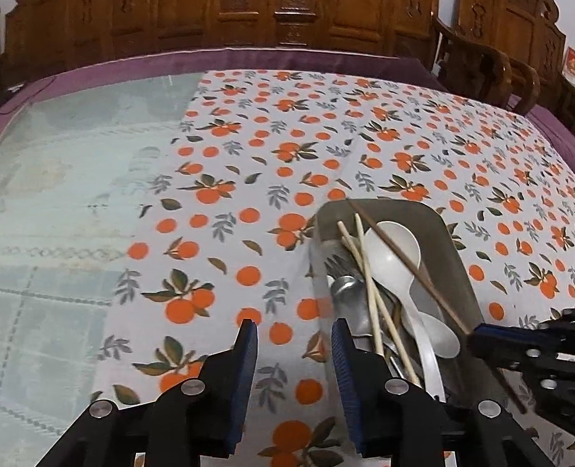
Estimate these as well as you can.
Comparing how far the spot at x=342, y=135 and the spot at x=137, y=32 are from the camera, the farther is the spot at x=137, y=32.
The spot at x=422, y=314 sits 24.9 cm from the camera.
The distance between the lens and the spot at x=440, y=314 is 25.7 cm.
